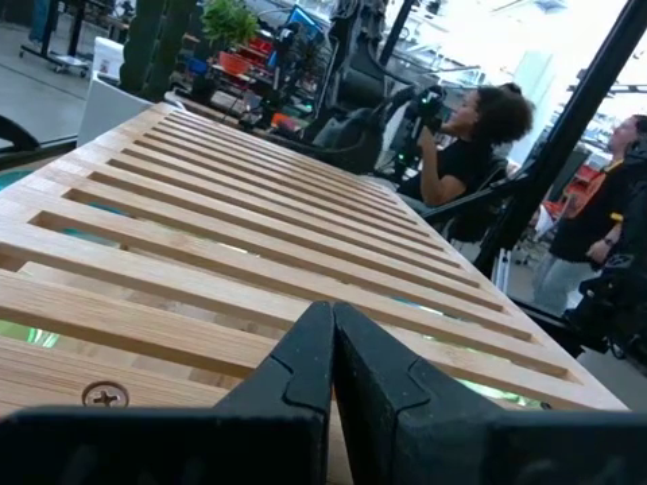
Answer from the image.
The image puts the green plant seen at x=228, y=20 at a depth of 1790 mm.
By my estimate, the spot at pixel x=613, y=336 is 870 mm from the camera.
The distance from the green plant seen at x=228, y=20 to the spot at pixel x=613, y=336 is 1725 mm.
